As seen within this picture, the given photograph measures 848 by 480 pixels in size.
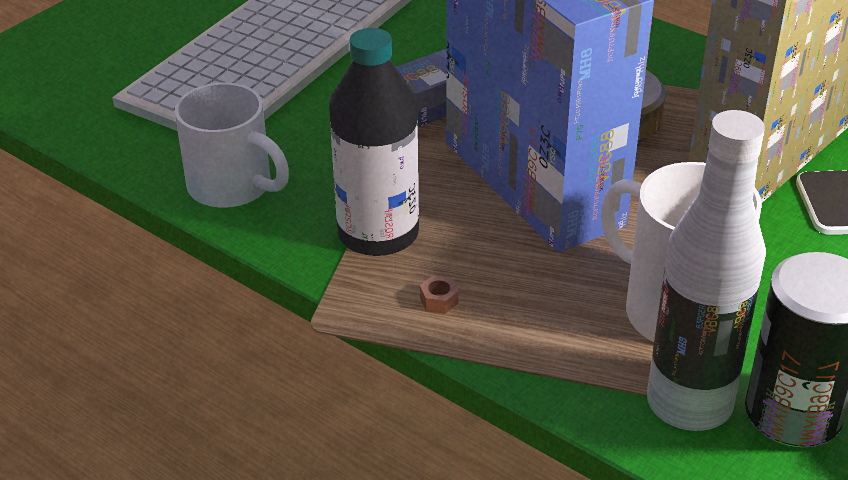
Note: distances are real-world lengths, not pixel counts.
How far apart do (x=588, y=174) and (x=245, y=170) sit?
0.912ft

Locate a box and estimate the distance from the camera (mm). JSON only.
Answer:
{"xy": [549, 105], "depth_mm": 973}

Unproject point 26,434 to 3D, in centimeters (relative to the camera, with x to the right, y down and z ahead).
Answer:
(-59.5, 29.1, 198.7)

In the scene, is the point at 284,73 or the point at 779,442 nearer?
the point at 779,442

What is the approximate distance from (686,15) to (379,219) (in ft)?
6.682

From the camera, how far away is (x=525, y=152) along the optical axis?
1.029 metres

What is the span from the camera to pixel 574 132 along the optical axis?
967mm

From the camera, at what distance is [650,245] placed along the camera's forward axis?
916mm

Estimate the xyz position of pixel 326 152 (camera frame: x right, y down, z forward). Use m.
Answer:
(-0.084, -0.076, 1.146)

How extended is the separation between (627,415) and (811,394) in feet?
0.414

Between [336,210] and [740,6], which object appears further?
[336,210]

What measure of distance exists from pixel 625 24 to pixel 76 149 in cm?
50.1

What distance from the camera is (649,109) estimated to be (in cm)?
113.1

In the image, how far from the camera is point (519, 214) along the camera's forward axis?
3.523 ft

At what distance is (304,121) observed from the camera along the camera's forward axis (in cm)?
118.2

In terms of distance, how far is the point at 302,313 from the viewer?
1.022 metres

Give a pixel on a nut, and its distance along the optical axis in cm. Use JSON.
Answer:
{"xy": [439, 288], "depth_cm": 100.0}

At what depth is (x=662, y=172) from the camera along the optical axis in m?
0.943

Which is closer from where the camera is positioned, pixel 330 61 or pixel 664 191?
pixel 664 191
